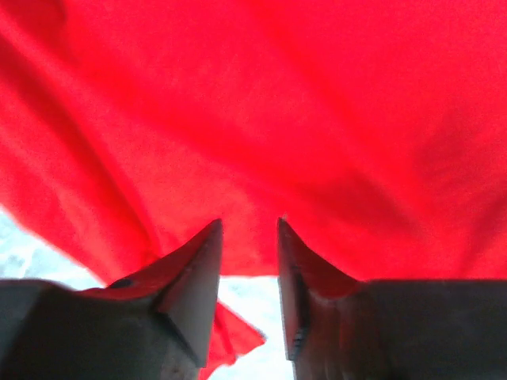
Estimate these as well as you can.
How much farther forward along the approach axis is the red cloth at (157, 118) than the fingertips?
Around 0.064 m
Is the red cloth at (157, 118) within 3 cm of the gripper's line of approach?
Nope
